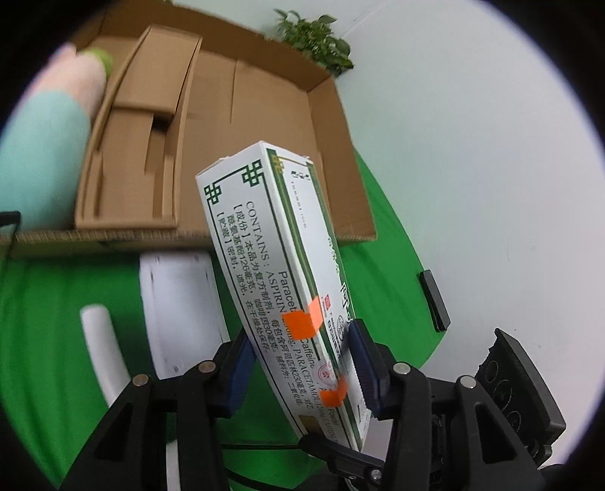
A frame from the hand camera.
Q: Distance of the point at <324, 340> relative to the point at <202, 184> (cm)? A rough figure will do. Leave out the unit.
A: 8
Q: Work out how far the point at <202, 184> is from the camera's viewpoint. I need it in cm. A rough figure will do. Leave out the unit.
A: 9
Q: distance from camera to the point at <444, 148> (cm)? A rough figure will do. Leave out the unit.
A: 52
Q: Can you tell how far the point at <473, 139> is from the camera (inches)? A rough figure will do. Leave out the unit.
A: 18
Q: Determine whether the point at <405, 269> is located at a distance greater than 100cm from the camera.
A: no
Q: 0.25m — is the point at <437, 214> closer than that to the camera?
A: no
